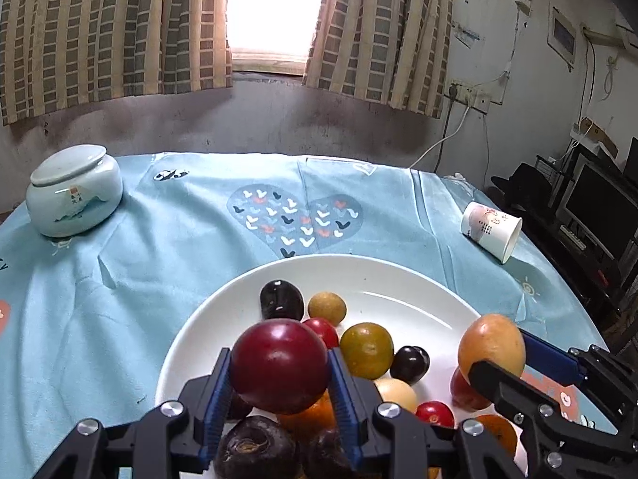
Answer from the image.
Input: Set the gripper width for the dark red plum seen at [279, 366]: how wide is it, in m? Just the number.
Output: 0.04
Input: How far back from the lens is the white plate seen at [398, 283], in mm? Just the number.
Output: 235
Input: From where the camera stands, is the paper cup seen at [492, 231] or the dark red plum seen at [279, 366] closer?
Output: dark red plum
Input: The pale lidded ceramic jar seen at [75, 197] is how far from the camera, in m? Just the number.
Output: 0.25
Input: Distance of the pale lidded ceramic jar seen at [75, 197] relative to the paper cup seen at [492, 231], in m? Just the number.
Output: 0.52
